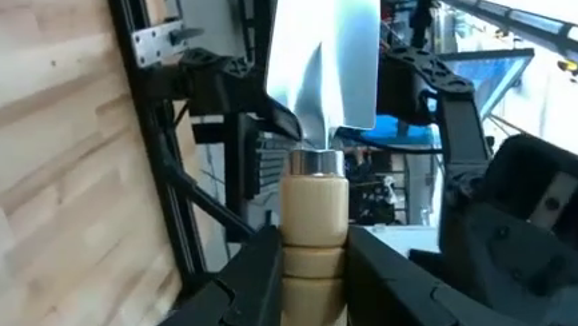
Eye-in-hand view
**how much further back is point 166,14 compared to the trowel at pixel 317,84
Give it in inches.**
The gap is 25 in.

**how much further back is point 108,218 compared to point 323,175
Give it in inches.**
The gap is 19 in.

**how much further back is point 250,140 compared to point 12,12
Give it in inches.**
The gap is 23 in.

**how much further back is point 234,151 compared to point 325,194
Give it in inches.**
The gap is 36 in.

**how far away is the trowel at pixel 317,84 from point 108,218
Give it in inches.**
The distance is about 22 in.

